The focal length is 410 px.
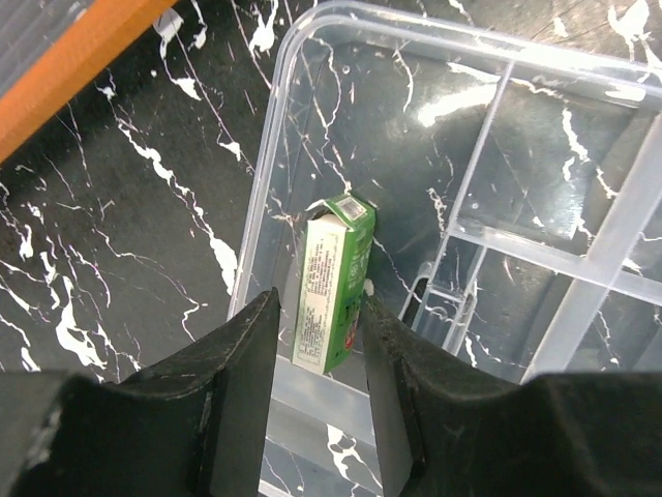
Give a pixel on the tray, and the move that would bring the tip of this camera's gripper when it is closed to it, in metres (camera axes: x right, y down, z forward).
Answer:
(271,155), offset (-0.020, -0.059, 0.022)

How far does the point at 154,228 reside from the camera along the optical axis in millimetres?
202

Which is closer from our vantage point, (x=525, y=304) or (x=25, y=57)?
(x=525, y=304)

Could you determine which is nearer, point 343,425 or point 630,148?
point 630,148

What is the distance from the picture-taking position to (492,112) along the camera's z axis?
0.460ft

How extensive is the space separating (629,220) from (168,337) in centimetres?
21.2

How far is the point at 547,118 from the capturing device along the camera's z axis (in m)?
0.135

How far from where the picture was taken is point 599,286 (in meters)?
0.143

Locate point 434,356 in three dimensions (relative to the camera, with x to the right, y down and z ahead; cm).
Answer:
(2.4, 2.3, 8.7)

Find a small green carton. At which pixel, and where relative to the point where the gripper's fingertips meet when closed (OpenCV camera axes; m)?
(332, 283), offset (0.005, -0.008, -0.009)

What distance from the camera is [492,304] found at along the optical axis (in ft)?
0.515

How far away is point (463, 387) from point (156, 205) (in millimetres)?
173

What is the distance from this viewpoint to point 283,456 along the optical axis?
0.212 m

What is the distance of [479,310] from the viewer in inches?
6.27

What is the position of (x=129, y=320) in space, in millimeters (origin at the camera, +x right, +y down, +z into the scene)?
(-107, 38, 224)

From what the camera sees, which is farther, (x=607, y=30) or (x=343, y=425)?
(x=343, y=425)

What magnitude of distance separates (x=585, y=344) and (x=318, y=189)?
11.8 centimetres

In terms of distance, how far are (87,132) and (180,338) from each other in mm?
114

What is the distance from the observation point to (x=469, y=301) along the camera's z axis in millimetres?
160
